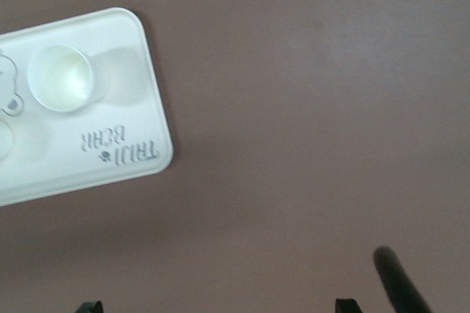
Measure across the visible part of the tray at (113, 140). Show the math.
Real span ≈ 22.6 cm
Edges: (27, 28), (66, 191)
Span in the image = √((66 − 27)² + (191 − 28)²) = 168 px
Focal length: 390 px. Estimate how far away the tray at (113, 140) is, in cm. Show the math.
Depth = focal length × real span / span in the image = 390 × 22.6 / 168 = 52.5 cm
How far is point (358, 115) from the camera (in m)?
0.524
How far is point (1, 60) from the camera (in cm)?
52.7
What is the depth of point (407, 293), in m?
0.130
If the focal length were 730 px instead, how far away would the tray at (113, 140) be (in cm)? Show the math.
Depth = focal length × real span / span in the image = 730 × 22.6 / 168 = 98.2 cm
